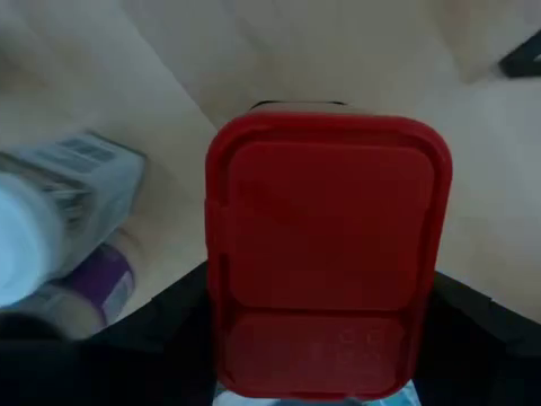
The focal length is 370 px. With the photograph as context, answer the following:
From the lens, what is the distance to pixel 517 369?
53 millimetres

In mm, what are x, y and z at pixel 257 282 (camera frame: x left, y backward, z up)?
(3, -76, -17)

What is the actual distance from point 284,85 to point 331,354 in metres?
0.16

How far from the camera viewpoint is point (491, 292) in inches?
10.07

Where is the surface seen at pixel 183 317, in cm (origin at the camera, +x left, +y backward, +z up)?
(1.6, -6.5, -2.1)

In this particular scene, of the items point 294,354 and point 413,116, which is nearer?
point 294,354

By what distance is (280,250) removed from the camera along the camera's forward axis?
0.242ft

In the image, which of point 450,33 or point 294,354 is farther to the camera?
point 450,33

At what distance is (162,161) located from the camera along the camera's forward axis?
0.22 m

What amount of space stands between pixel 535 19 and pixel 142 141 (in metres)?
0.23

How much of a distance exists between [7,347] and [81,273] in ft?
0.53

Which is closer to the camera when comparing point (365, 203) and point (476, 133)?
point (365, 203)

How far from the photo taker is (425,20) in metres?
0.20

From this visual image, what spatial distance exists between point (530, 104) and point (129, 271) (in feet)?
0.86

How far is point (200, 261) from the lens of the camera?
0.784 ft

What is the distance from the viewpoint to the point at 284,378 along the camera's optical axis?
8.2 cm

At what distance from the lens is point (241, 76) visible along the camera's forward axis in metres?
0.21

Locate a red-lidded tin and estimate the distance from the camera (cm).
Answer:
(328,248), 7.3 cm
